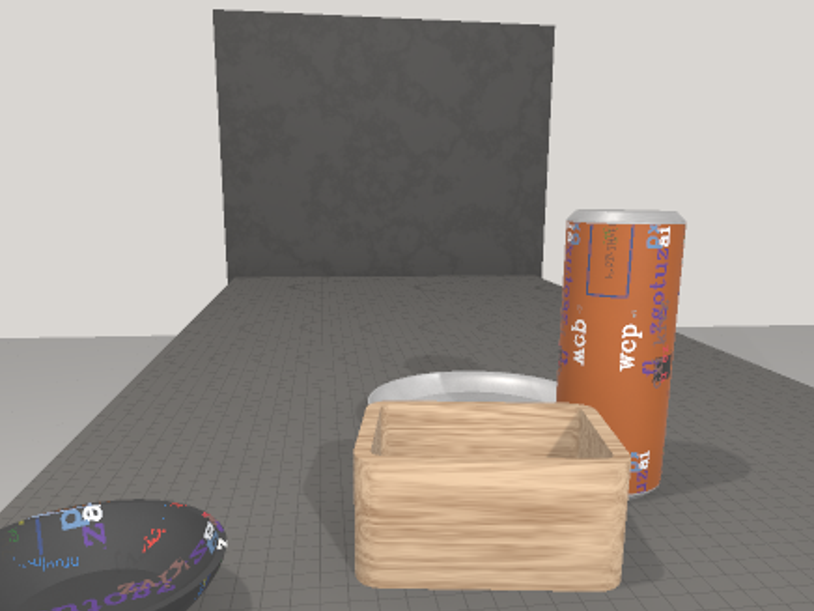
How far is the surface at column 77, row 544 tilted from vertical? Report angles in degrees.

41

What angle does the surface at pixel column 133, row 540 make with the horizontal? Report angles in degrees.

48

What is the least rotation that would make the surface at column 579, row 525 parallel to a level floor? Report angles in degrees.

90

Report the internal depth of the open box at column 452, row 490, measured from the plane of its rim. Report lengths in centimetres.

4

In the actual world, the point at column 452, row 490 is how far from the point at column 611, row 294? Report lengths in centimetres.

12

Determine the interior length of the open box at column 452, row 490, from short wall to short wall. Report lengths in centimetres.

9

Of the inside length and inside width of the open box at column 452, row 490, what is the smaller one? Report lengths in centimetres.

6

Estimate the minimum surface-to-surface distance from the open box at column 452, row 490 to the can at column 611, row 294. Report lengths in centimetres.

1

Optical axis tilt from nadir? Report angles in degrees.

81

